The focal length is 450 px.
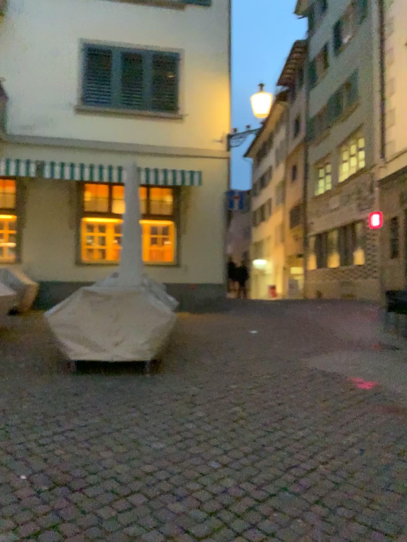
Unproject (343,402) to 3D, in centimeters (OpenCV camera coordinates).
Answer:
(136, 132, 438)

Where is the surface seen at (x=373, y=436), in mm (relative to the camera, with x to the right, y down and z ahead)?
(1337, 1344, 3568)

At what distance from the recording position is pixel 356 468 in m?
3.00

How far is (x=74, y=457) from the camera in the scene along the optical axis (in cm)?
292

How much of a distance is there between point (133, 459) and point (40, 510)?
72 centimetres

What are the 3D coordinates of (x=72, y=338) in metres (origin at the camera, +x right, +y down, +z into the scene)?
(-1.37, 0.77, 4.77)

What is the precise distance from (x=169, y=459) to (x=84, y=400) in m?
1.29

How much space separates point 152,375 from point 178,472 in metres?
2.08

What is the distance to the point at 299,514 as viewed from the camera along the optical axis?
7.99 ft

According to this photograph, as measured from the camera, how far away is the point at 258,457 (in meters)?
3.08

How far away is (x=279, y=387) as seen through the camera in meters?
4.68

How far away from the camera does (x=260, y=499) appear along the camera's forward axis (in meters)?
2.56

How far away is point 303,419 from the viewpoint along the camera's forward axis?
3.84 m

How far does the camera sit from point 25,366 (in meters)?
4.74

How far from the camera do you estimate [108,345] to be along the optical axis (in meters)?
4.83
